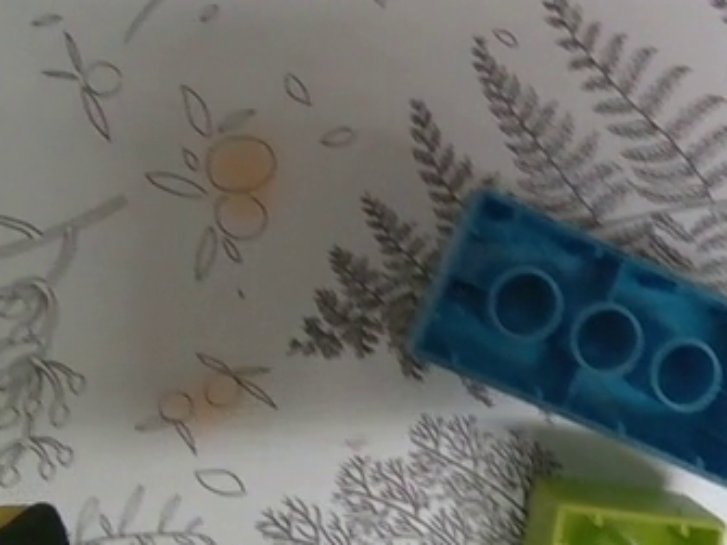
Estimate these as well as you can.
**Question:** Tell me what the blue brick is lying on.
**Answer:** A pale surface with a plant print

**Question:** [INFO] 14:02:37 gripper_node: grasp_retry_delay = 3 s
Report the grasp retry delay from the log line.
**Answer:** The grasp retry delay is 3 s.

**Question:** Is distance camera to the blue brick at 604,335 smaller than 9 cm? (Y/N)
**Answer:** N

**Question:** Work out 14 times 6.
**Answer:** 84

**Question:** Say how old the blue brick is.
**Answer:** The photo can't show its age.

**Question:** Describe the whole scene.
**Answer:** A blue plastic brick lies with its hollow underside facing up on a pale surface printed with ferns, leaves and berries. Part of a lime-green plastic piece shows at the lower right, and a dark rounded shape with a bit of yellow peeks in at the lower left corner.

